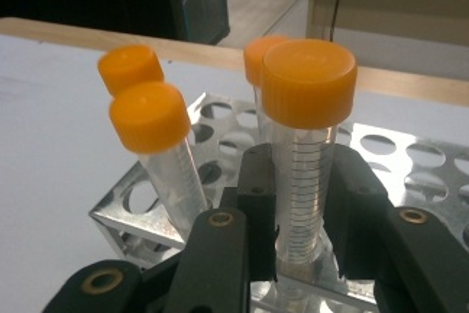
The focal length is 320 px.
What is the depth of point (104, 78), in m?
0.11
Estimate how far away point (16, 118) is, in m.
0.30
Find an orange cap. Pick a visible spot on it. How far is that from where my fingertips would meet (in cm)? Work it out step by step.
Where the fingertips would meet: pixel (300, 192), depth ≈ 11.2 cm
Orange cap: pixel (309, 70), depth ≈ 5.8 cm
Forward = object depth − fingertip depth = 5.8 − 11.2 = -5.4 cm
Right of the fingertips ≈ -0.3 cm
Down from the fingertips ≈ -2.6 cm
Straight-line distance = √(forward² + right² + down²) = √((-5.4)² + (-0.3)² + (-2.6)²) = 6.0 cm
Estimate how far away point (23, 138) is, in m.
0.28
